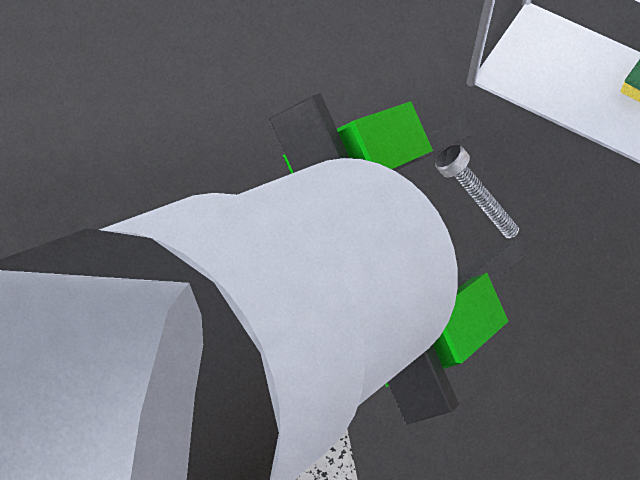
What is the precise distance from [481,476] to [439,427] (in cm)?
7.6

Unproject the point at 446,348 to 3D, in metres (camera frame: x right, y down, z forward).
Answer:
(0.036, 0.031, 0.308)

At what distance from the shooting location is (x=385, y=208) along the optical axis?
0.273 metres

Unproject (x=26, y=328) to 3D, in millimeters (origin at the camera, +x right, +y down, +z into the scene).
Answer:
(-38, 12, 142)

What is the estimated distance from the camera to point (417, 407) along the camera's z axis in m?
0.310

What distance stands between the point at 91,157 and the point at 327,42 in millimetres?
389

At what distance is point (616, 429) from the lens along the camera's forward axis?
1.306 metres

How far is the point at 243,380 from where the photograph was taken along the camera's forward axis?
19.8 cm

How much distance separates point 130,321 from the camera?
0.475 feet

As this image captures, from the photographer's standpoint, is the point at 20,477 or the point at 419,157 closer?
the point at 20,477

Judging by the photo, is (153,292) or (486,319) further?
(486,319)

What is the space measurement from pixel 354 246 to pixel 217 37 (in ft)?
4.590

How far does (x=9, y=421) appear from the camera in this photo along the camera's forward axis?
0.129 m

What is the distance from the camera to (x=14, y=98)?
5.055 ft

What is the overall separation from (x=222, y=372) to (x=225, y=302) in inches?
0.62

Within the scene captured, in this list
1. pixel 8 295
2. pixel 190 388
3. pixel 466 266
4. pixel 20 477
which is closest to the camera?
pixel 20 477

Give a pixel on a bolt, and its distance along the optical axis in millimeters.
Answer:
(458, 168), 372 millimeters

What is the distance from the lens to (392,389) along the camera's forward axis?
12.32 inches
